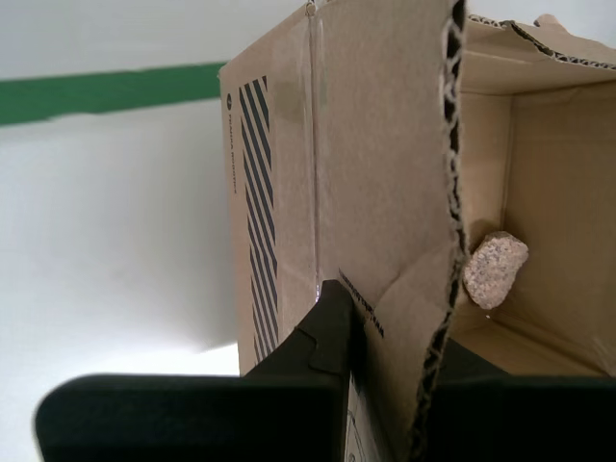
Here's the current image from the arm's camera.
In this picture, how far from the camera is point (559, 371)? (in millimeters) The depth is 282 millimeters.
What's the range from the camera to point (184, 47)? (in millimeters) Roughly 195 millimeters from the viewpoint.
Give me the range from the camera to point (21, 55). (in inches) The depth is 7 inches.
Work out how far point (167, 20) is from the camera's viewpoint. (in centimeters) Depth: 19 centimeters.
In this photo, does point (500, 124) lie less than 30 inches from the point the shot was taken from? yes
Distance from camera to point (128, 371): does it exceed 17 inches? no
